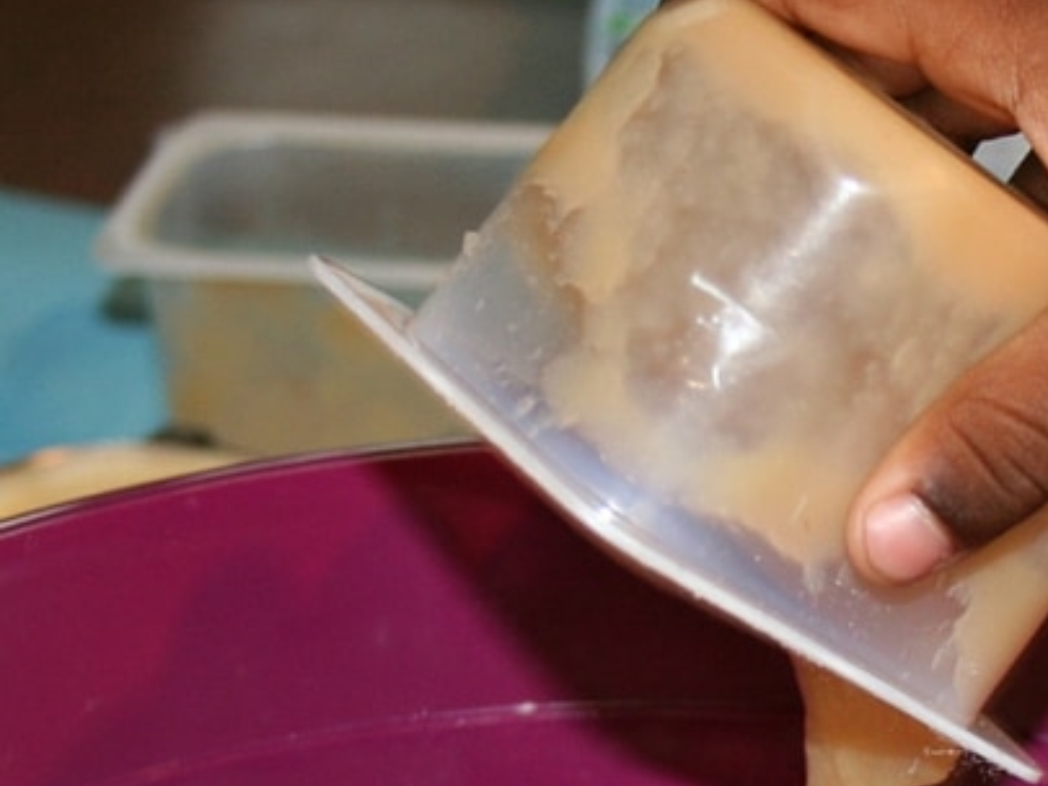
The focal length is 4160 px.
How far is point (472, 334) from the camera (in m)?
0.549
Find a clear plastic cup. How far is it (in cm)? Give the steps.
Pixel: (759, 345)
Edges: (573, 112), (1031, 771)
Apparent size = sqrt((1031 - 573)^2 + (771 - 112)^2) = 803 px
Actual size ≈ 10.4 cm
Depth = focal length * actual size / apparent size = 4160 * 10.4 / 803 = 53.9 cm
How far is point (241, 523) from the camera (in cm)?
63.6
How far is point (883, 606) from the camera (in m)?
0.546
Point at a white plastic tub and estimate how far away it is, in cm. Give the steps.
Pixel: (262, 246)
Edges: (169, 381), (542, 127)
Apparent size = sqrt((542 - 169)^2 + (381 - 127)^2) = 451 px
Actual size ≈ 9.3 cm
Depth = focal length * actual size / apparent size = 4160 * 9.3 / 451 = 85.8 cm
